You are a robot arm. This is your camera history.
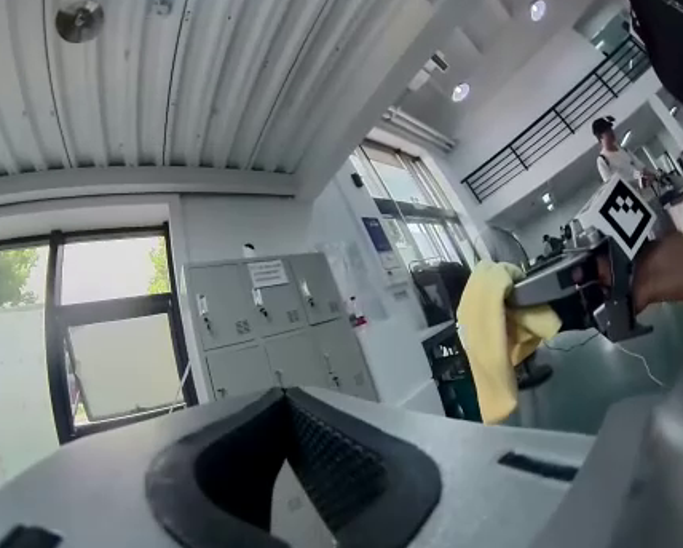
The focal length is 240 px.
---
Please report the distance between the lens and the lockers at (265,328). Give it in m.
Around 1.17 metres.
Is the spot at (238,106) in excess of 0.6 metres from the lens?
Yes.
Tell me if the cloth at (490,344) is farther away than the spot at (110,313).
No.
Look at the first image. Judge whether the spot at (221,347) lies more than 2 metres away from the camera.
No.
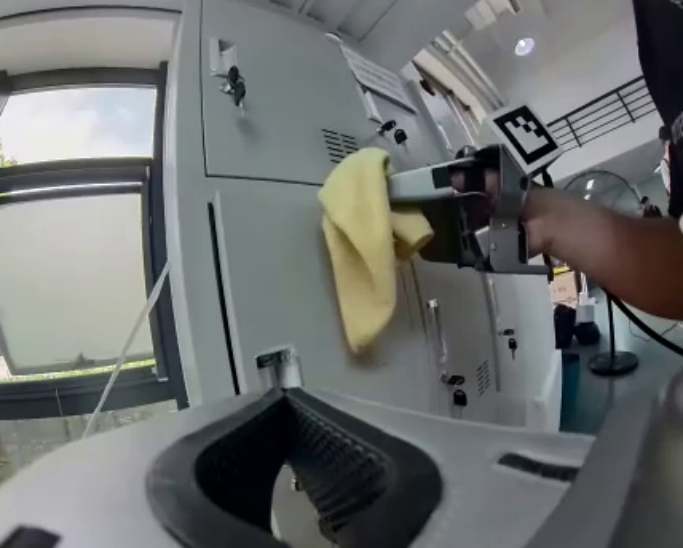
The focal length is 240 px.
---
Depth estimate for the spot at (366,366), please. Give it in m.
Around 0.28 metres.
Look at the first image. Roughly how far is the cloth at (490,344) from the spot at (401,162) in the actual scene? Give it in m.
Around 6.07 metres.
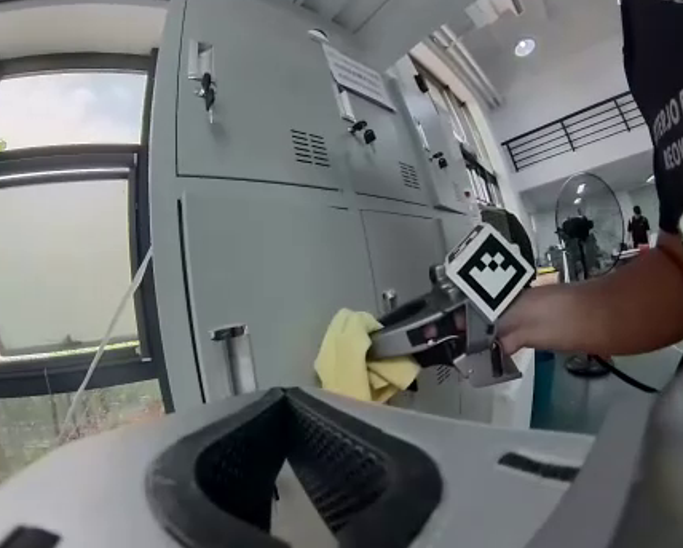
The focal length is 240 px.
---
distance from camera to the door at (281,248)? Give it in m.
Around 0.29 metres.
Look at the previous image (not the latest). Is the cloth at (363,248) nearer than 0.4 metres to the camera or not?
Yes.
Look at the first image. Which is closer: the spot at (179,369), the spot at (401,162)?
The spot at (179,369).
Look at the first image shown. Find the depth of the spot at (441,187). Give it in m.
Around 5.93 metres.
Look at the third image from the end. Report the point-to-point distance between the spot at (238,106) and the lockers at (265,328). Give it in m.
Around 1.53 metres.
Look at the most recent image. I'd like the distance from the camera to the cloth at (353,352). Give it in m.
Around 0.26 metres.
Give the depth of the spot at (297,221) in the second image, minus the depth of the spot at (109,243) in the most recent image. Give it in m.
-0.41 metres.
